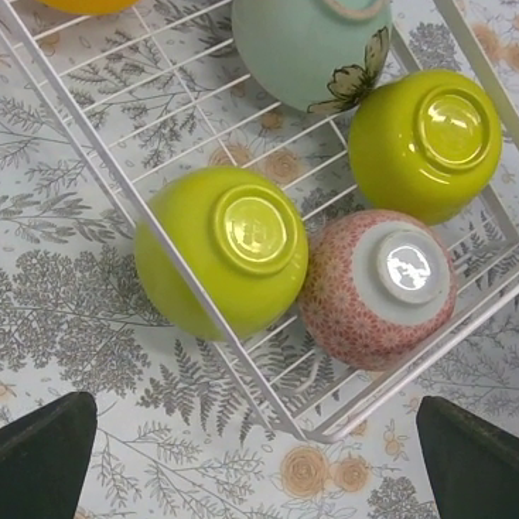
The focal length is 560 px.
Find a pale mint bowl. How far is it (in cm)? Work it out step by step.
Position in the image: (314, 48)
Opposite edges: (241, 55), (386, 55)
Size in pixels = 386 - 241 = 145 px
True size: about 10.0 cm
Distance from the camera = focal length * true size / size in pixels = 560 * 10.0 / 145 = 38.6 cm
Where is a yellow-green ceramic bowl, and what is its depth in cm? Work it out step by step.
Position in the image: (427, 130)
Opposite edges: (353, 119), (497, 166)
Size in pixels = sqrt((497 - 353)^2 + (166 - 119)^2) = 151 px
True size: about 10.5 cm
Distance from the camera = focal length * true size / size in pixels = 560 * 10.5 / 151 = 38.9 cm
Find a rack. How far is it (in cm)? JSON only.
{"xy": [310, 398], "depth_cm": 43.1}
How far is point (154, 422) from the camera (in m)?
0.390
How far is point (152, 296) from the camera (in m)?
0.328
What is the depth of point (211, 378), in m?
0.406
